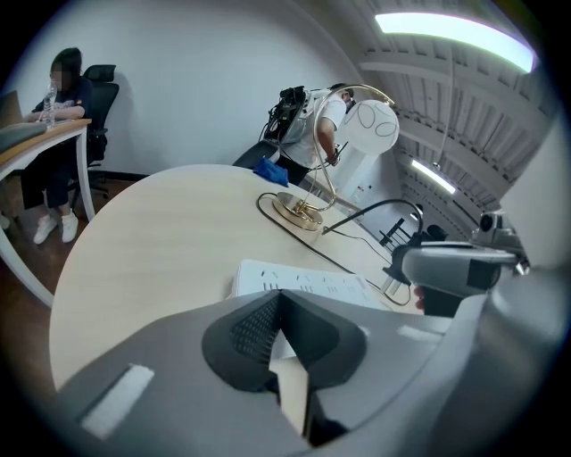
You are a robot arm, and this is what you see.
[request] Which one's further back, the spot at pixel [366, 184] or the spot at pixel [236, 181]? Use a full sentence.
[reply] When the spot at pixel [366, 184] and the spot at pixel [236, 181] are compared by camera distance, the farther is the spot at pixel [366, 184].
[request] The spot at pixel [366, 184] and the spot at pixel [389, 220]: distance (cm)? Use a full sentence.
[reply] The spot at pixel [389, 220] lies at a distance from the spot at pixel [366, 184] of about 161.3 centimetres.
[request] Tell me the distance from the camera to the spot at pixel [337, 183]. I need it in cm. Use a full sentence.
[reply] The depth of the spot at pixel [337, 183] is 245.7 centimetres.
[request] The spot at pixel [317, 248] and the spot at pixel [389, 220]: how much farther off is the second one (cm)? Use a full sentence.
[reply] Behind the spot at pixel [317, 248], at a greater camera distance, sits the spot at pixel [389, 220], by 325.6 centimetres.
